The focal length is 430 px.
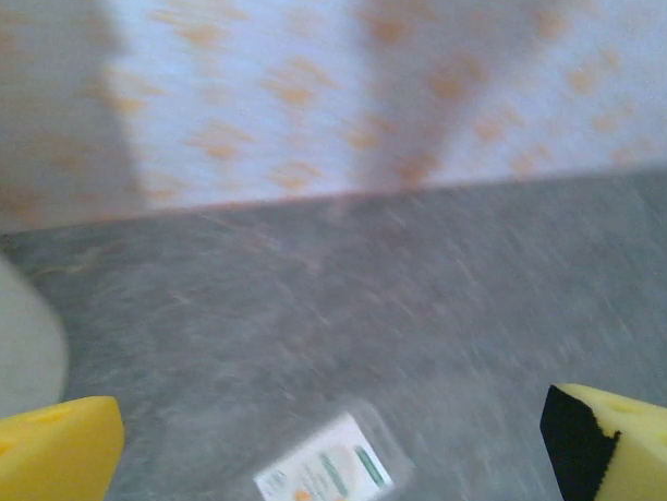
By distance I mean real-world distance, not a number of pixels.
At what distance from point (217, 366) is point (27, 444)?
34.3 cm

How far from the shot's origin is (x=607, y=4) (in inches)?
13.74

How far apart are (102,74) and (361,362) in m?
0.330

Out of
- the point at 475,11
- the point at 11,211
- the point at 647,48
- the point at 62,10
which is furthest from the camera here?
the point at 11,211

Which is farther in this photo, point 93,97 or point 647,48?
point 647,48

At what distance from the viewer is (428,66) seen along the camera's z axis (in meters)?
0.371

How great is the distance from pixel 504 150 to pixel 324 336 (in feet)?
0.972

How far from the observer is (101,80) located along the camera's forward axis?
1.061 ft

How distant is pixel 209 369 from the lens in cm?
39.7

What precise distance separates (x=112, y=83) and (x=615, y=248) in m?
0.557

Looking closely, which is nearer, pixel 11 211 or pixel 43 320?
pixel 43 320

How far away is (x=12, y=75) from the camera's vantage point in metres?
0.307

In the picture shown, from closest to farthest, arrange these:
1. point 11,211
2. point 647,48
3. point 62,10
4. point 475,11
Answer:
point 62,10, point 475,11, point 647,48, point 11,211

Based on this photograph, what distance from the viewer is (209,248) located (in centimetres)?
45.5

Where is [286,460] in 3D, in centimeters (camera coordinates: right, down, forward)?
(-3.6, 15.8, 32.2)

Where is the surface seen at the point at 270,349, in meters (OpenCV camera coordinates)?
(-0.060, 0.095, 0.412)

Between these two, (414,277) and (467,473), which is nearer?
(467,473)

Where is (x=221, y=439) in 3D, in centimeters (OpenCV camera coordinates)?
(-9.7, 16.4, 37.0)

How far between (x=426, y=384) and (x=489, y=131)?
0.894 feet

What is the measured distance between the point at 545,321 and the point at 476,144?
0.205 metres

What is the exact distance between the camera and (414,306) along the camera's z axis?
45.0 cm

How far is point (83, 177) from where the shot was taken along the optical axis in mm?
409

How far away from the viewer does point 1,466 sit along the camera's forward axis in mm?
64
